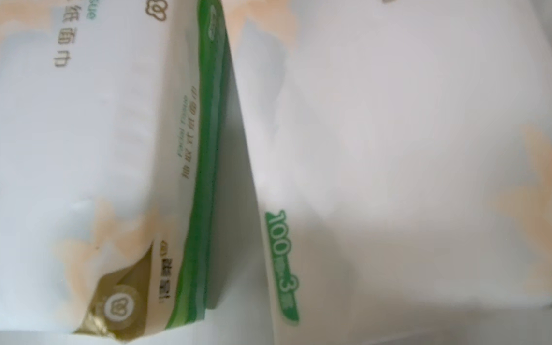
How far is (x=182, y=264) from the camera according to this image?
119 mm

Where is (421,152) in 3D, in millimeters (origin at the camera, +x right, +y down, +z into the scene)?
(37, -4, 79)

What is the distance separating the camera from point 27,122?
4.63 inches

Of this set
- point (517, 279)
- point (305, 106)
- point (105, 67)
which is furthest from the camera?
point (105, 67)

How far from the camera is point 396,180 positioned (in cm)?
7.9

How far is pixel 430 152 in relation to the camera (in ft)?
0.258

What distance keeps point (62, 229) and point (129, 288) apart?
0.089 ft

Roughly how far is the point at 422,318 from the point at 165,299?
8.2cm

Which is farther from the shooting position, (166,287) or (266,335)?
(266,335)

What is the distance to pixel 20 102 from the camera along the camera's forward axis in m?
0.120

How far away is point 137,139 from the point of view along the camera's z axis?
0.355 ft

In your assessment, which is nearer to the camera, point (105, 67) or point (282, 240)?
point (282, 240)

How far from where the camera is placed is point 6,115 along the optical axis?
0.395 ft

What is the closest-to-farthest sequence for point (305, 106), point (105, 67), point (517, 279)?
point (517, 279) → point (305, 106) → point (105, 67)

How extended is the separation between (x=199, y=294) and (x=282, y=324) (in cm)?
6.2

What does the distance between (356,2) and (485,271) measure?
0.077m

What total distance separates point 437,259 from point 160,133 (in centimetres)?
8.9

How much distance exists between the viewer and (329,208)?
0.268ft

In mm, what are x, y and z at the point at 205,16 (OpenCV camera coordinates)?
(-27, -57, 138)

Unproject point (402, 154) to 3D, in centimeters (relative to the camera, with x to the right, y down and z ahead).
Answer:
(3.2, -0.4, 8.0)

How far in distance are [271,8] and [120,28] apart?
53 millimetres

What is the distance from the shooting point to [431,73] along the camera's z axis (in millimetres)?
85
